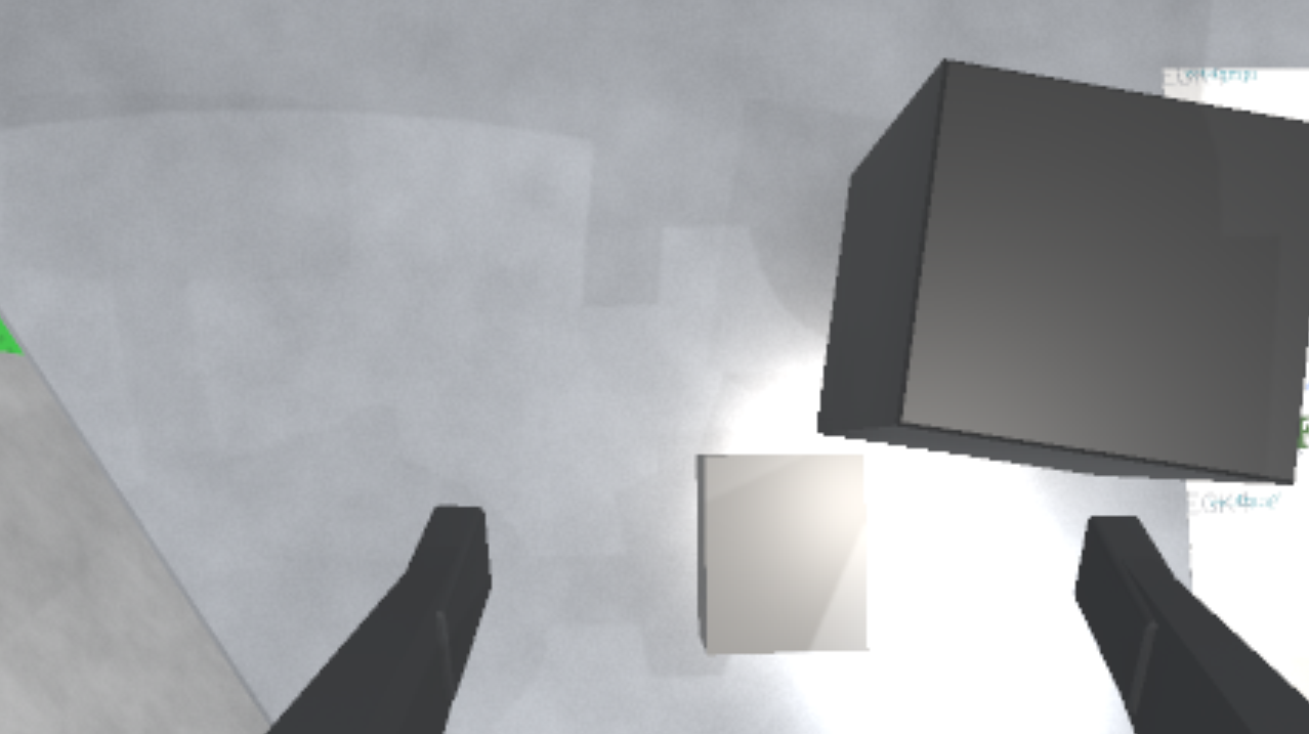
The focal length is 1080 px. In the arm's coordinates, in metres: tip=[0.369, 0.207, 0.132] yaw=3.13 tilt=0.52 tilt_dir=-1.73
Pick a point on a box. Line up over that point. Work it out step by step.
Box: at (1080, 281)
Where the gripper would land: (740, 524)
Gap right in the picture ≈ 0.052 m
Gap up in the picture ≈ 0.046 m
Picture right, in the arm's axes = (cos(yaw), sin(yaw)) = (cos(3.13), sin(3.13)) = (-1.000, 0.012)
Picture up, in the arm's axes = (-sin(yaw), cos(yaw)) = (-0.012, -1.000)
Move = gap right × picture right + gap up × picture up = 0.052 × (-1.000, 0.012) + 0.046 × (-0.012, -1.000) = (-0.053, -0.045) m
Target = tip + move = (0.369, 0.207) + (-0.053, -0.045) = (0.316, 0.162) m
Length of the move = √((-0.053)² + (-0.045)²) = 0.070 m
Lined up before the move (within 0.02 m)? 0.070 ≥ 0.02, so no
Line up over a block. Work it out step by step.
Block: at (782, 554)
Where the gripper would land: (740, 524)
Gap right in the picture ≈ 0.009 m
Gap up in the picture ≈ -0.006 m
Picture right, in the arm's axes = (cos(yaw), sin(yaw)) = (cos(3.13), sin(3.13)) = (-1.000, 0.012)
Picture up, in the arm's axes = (-sin(yaw), cos(yaw)) = (-0.012, -1.000)
Move = gap right × picture right + gap up × picture up = 0.009 × (-1.000, 0.012) + (-0.006) × (-0.012, -1.000) = (-0.009, 0.006) m
Target = tip + move = (0.369, 0.207) + (-0.009, 0.006) = (0.360, 0.213) m
Length of the move = √((-0.009)² + 0.006²) = 0.011 m
Lined up before the move (within 0.02 m)? 0.011 < 0.02, so yes
